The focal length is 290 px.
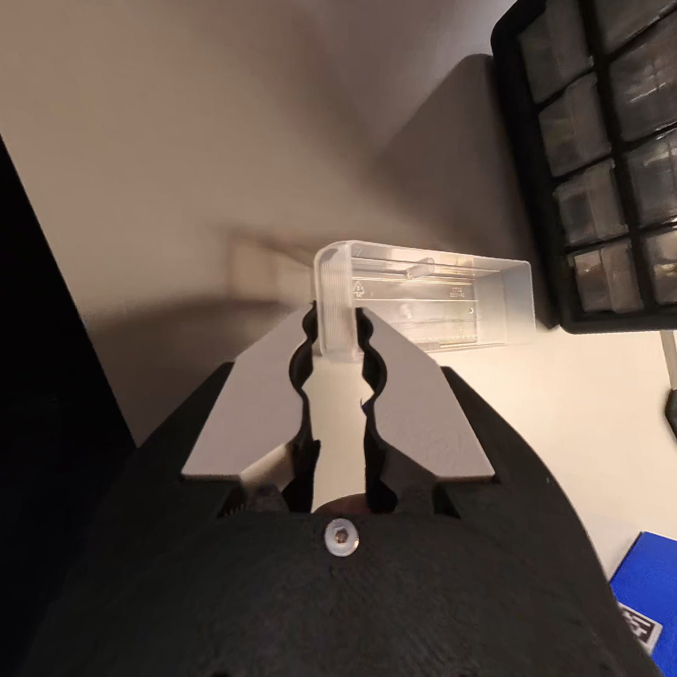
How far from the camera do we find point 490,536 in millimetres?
55

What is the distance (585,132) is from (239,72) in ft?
0.80

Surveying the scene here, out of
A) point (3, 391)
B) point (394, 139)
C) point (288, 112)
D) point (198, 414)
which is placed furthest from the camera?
point (394, 139)

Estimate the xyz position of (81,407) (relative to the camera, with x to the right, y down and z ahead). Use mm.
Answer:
(-102, 27, 119)

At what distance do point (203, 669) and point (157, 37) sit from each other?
0.22 meters

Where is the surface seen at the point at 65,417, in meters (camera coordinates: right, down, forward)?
(-0.107, 0.030, 0.117)

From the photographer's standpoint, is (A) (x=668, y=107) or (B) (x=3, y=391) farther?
(A) (x=668, y=107)

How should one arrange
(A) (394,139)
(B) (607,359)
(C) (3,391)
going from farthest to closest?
(B) (607,359), (A) (394,139), (C) (3,391)

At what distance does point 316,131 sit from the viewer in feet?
0.56

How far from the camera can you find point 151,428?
129 mm

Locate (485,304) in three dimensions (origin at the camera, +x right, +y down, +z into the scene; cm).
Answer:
(10.6, -2.5, 21.0)

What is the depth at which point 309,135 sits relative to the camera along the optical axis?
169mm

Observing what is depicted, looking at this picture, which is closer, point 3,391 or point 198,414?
point 198,414

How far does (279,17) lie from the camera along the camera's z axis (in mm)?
163

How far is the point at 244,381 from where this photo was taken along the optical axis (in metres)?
0.09

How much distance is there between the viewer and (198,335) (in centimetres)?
13.9

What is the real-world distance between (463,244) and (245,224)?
163 millimetres

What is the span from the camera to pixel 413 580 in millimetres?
46

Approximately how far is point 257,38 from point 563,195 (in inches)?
9.84

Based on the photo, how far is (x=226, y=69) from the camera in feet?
0.49

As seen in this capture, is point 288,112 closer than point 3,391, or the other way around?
point 3,391

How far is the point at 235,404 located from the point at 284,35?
207 mm

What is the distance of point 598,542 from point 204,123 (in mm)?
478
